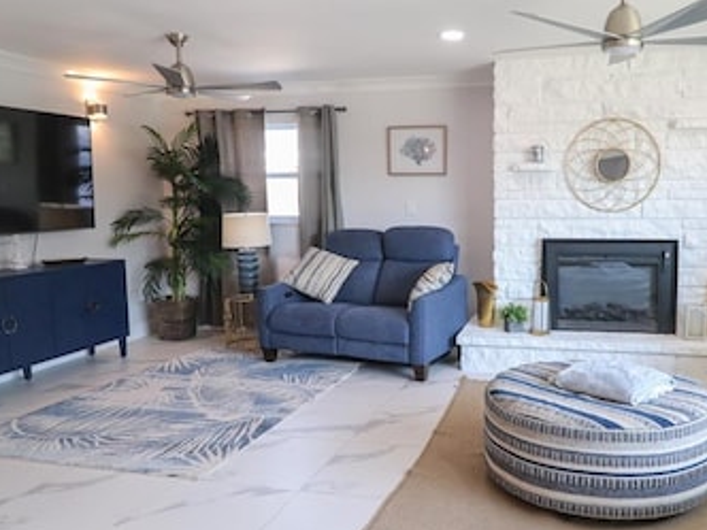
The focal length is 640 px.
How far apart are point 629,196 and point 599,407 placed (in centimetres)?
240

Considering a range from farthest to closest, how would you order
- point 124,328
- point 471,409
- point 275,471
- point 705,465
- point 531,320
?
1. point 124,328
2. point 531,320
3. point 471,409
4. point 275,471
5. point 705,465

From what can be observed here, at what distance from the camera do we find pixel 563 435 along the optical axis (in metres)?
2.39

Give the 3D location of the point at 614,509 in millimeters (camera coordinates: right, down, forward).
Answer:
(1006, 942, 2331)

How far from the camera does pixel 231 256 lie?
19.9 ft

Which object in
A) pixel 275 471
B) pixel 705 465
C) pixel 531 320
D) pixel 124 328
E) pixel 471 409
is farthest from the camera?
pixel 124 328

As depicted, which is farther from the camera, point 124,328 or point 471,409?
point 124,328

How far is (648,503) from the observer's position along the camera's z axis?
7.59 ft

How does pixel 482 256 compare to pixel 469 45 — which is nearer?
pixel 469 45

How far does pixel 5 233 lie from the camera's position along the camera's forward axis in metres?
4.82

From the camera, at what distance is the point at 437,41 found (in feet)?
13.9

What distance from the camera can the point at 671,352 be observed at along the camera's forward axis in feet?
13.2

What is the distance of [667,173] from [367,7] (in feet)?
7.87

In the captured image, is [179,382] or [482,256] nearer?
[179,382]

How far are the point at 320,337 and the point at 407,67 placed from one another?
7.37ft

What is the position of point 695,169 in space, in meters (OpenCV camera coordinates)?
(2.41, -0.68, 4.25)

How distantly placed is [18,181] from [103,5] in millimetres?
1815

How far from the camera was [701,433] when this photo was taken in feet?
7.72

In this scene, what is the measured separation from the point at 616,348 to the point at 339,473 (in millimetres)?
2197

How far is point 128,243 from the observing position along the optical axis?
20.2ft

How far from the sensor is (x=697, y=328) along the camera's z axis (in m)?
4.26

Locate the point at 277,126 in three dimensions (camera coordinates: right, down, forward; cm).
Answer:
(-67, -129, 616)

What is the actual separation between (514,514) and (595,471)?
1.29 ft
